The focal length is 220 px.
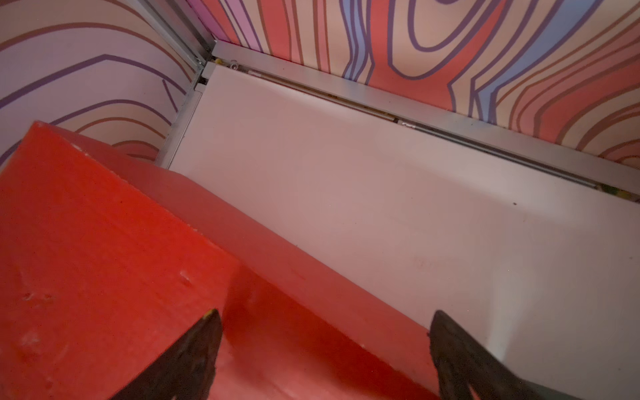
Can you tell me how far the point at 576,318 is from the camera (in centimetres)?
17.9

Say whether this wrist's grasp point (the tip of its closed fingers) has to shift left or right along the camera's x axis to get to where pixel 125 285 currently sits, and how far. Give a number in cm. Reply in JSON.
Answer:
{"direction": "left", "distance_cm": 9.1}

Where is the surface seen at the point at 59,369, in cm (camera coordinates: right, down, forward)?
(-12.3, 7.6, 10.5)

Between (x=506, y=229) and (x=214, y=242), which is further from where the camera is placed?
(x=506, y=229)

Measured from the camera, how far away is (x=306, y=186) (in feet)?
0.744

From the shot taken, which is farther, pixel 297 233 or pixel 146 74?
pixel 146 74

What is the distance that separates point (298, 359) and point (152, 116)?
326mm

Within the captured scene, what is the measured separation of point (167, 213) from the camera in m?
0.105

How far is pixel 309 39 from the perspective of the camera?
8.95 inches

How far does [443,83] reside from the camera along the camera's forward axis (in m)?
0.207

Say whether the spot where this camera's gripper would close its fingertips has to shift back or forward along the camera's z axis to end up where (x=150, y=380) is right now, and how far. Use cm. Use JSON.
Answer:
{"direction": "back", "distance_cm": 3.4}

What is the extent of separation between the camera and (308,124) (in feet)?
0.776

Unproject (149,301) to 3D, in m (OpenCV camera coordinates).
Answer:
(-0.078, 0.045, 0.102)

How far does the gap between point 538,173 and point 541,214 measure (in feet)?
0.112

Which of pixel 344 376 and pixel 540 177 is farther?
pixel 540 177

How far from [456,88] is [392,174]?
93 millimetres

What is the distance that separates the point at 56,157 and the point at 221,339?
0.125 meters

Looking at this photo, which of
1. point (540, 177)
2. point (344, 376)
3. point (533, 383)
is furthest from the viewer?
point (540, 177)

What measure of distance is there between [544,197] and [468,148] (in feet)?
0.237

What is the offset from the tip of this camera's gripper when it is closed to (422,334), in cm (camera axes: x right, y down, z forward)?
(7.4, 4.3, 6.7)

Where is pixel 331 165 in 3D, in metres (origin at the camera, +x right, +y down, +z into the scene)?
(0.011, -0.029, 0.226)

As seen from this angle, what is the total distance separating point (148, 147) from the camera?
29.7 cm

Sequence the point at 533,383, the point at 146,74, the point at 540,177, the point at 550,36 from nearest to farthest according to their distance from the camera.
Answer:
the point at 550,36 → the point at 533,383 → the point at 540,177 → the point at 146,74

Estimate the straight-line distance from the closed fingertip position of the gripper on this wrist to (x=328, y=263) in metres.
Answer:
0.118

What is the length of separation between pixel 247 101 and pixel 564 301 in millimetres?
340

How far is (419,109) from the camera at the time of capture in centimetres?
23.7

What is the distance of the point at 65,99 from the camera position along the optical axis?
20.8 cm
